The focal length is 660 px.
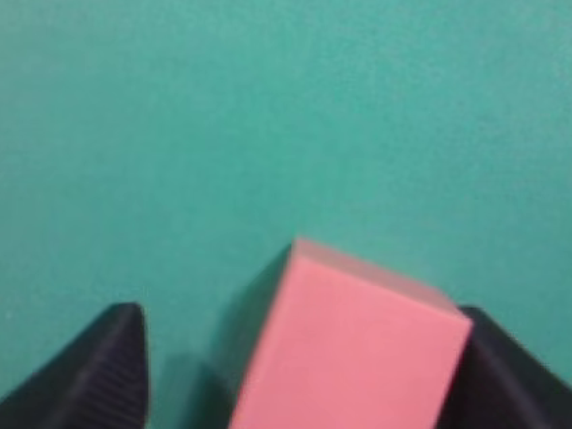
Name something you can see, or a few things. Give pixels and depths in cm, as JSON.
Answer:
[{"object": "cube block", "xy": [344, 370], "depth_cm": 10.8}]

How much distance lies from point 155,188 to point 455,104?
0.211 ft

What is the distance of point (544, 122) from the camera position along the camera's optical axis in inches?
5.26

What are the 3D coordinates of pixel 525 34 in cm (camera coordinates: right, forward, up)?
(4.9, 13.3, 3.7)

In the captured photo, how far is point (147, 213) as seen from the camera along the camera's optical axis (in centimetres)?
13.9

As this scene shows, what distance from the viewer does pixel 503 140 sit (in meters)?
0.13

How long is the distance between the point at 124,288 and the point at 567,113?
0.320ft

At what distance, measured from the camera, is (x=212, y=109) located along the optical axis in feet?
0.45

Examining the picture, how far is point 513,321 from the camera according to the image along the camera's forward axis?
136 millimetres

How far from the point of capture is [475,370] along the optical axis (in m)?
0.10

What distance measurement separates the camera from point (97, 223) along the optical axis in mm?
139

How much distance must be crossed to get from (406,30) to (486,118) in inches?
0.96

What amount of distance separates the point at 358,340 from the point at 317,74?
56 millimetres

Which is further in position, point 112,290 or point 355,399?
point 112,290

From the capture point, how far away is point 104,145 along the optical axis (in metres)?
0.14

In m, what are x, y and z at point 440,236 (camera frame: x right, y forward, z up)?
(0.032, 0.136, -0.004)

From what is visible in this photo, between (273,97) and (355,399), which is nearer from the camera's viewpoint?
(355,399)
